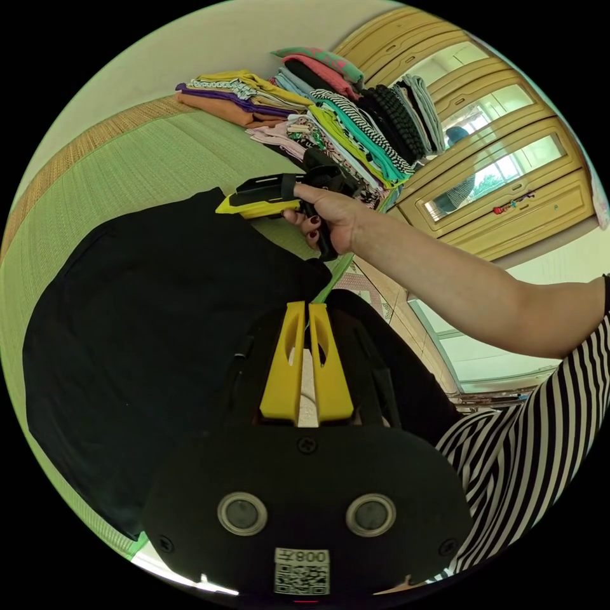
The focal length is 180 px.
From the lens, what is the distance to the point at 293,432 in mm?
50

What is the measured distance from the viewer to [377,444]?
0.04 meters

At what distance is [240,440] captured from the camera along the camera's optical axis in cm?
4.7

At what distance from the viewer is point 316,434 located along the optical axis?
50mm

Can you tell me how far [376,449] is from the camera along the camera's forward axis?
0.04 m

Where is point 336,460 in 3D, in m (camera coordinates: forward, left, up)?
(0.042, -0.009, -0.046)

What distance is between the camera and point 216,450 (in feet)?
0.14

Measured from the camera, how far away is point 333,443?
0.155ft

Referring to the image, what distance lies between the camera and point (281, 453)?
44mm

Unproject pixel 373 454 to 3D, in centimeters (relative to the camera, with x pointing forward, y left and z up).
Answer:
(4.3, -2.1, -4.6)

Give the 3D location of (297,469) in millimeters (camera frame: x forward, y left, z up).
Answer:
(40, 3, -47)

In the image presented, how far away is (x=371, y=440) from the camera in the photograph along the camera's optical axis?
1.85 inches
